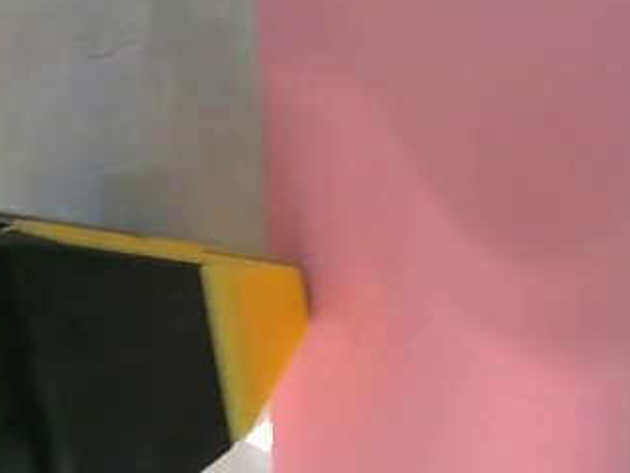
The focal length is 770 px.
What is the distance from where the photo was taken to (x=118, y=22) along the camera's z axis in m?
0.185

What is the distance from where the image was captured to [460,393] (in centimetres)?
16.4

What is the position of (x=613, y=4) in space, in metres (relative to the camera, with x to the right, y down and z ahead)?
(0.050, -0.039, 0.140)

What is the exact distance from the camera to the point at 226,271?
0.139 m

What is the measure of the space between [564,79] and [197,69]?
0.079m

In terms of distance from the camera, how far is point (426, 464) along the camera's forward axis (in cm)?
17.0

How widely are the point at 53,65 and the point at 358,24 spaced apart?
0.085m

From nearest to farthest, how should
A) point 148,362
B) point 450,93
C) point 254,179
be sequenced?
1. point 148,362
2. point 450,93
3. point 254,179

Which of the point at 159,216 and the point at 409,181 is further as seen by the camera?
the point at 159,216

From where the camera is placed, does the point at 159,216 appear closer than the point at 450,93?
No

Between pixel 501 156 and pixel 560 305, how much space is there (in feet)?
0.100

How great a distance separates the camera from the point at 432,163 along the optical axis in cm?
15.8

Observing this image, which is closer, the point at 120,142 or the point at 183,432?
the point at 183,432

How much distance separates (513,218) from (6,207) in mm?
140

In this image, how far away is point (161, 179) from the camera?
0.188 m

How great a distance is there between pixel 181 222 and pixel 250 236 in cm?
2.0

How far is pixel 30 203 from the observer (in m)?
0.209

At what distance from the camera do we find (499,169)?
0.153 m

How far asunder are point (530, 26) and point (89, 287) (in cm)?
9.1

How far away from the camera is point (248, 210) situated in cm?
17.8

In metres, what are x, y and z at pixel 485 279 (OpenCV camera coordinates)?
(0.033, 0.009, 0.157)

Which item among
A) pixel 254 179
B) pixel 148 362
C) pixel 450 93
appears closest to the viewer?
pixel 148 362

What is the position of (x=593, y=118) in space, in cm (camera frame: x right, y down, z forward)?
(4.9, -2.0, 14.4)
